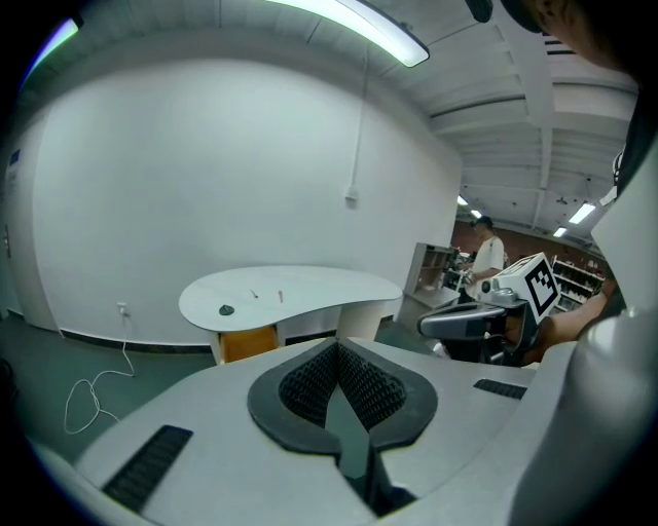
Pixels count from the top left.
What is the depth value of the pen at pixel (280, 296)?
The camera is 68.6 centimetres from the pen at pixel (280, 296).
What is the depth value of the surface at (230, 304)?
The camera is 54.7 centimetres from the surface at (230, 304).
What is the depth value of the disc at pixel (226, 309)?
The camera is 50.0 centimetres from the disc at pixel (226, 309).
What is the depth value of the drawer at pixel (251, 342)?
The camera is 62.3 centimetres from the drawer at pixel (251, 342).
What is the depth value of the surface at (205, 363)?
The camera is 92.3 centimetres from the surface at (205, 363).
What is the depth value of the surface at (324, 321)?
The camera is 144.7 centimetres from the surface at (324, 321).
